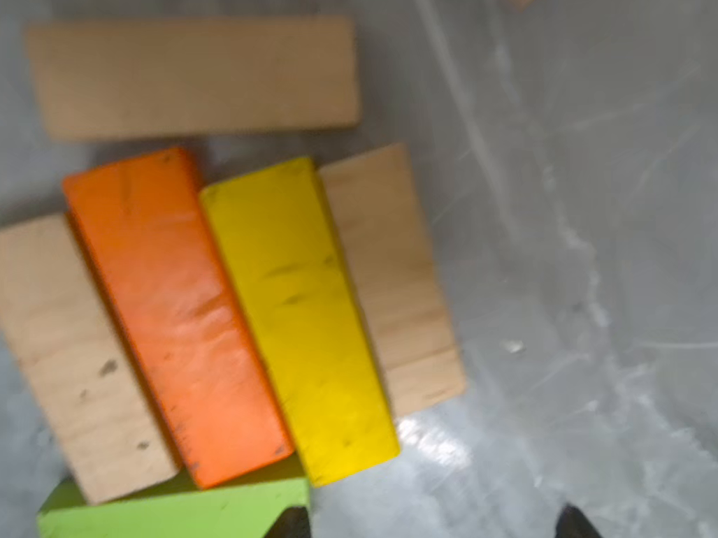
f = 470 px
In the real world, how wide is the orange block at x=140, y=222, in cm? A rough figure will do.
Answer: 3 cm
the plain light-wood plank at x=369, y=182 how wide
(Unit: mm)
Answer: 24 mm
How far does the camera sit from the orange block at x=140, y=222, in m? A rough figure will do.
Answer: 0.12 m
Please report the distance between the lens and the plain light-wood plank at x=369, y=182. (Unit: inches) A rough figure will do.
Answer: 5 in
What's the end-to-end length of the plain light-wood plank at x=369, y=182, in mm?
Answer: 74 mm
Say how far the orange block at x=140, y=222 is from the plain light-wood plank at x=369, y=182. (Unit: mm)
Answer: 59 mm
